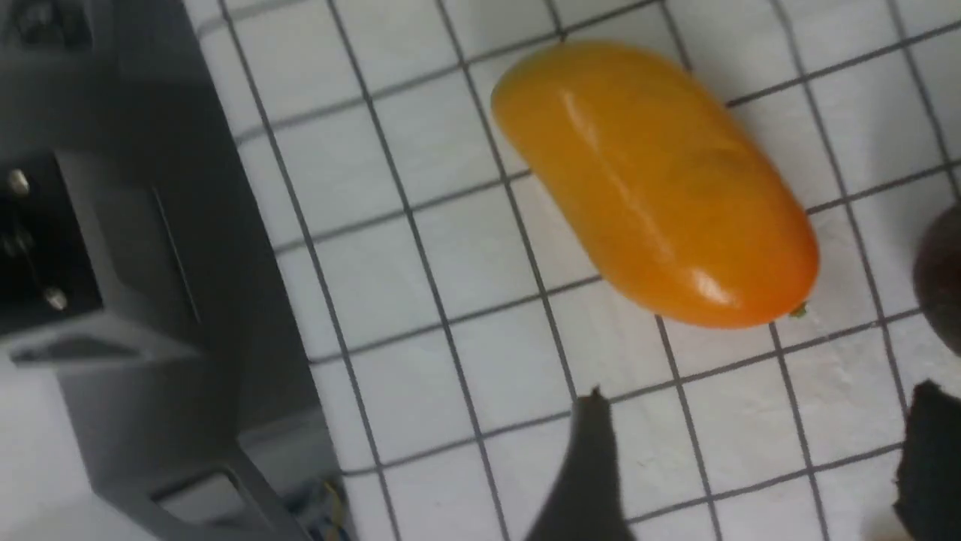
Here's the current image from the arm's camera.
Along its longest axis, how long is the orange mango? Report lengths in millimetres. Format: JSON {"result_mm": 116}
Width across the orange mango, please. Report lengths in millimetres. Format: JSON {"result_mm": 65}
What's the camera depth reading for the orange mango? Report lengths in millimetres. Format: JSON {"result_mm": 222}
